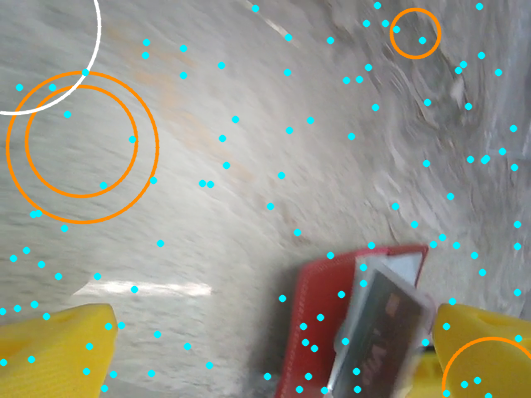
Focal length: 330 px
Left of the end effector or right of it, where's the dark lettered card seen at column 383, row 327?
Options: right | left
right
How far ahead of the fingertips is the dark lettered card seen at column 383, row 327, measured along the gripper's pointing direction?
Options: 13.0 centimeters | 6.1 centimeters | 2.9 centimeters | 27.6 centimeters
6.1 centimeters
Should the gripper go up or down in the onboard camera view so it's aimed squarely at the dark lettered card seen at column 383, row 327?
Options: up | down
down
